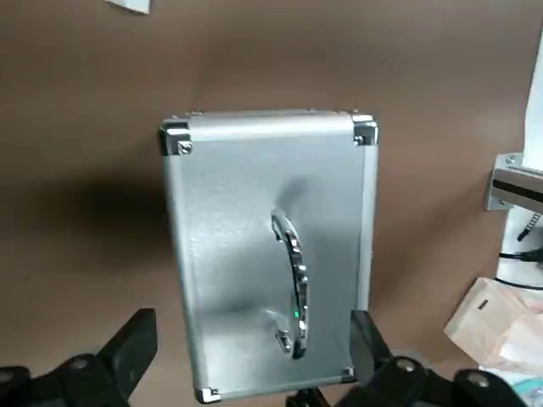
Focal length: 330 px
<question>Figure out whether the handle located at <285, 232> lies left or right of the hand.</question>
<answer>right</answer>
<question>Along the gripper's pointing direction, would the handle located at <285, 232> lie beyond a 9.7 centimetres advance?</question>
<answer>no</answer>
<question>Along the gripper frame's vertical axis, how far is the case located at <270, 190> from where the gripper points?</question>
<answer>0.053 metres up</answer>
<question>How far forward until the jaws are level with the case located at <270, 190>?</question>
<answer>0.088 metres</answer>
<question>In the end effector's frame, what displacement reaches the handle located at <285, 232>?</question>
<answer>0.016 metres right, then 0.024 metres up, then 0.075 metres forward</answer>
